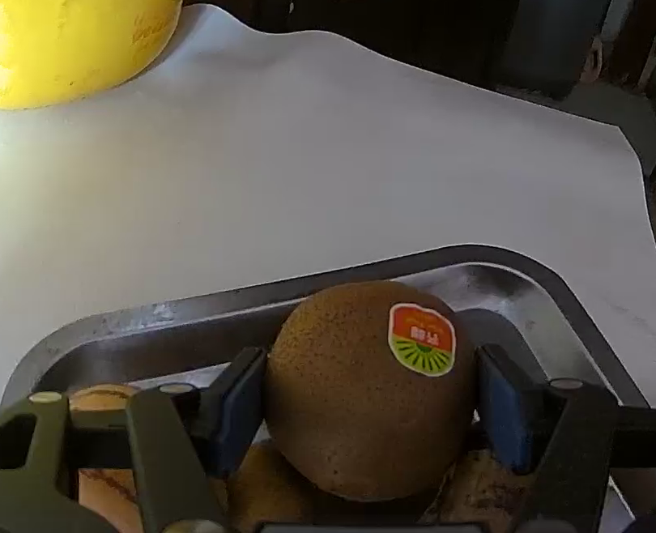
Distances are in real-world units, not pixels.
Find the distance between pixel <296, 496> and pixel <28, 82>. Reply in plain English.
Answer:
The distance from pixel <296, 496> to pixel <28, 82> is 23.8 centimeters.
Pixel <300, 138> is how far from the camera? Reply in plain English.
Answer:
Relative to the camera, pixel <300, 138> sits at a depth of 30.9 centimeters.
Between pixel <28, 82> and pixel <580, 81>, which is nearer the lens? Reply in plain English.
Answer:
Checking pixel <580, 81> against pixel <28, 82>, the one with less depth is pixel <28, 82>.
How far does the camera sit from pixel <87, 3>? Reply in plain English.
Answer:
From the viewpoint of this photo, pixel <87, 3> is 24.2 centimeters away.
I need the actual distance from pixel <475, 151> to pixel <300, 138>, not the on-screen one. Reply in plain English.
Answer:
The straight-line distance between pixel <475, 151> and pixel <300, 138> is 9.9 centimeters.
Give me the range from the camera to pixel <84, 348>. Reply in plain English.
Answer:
By my estimate, pixel <84, 348> is 18.9 centimeters from the camera.
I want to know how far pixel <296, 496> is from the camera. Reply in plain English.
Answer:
The depth of pixel <296, 496> is 15.0 centimeters.
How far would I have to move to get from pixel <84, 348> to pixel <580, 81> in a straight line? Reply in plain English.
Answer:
The segment joining pixel <84, 348> and pixel <580, 81> has a length of 209.0 centimeters.
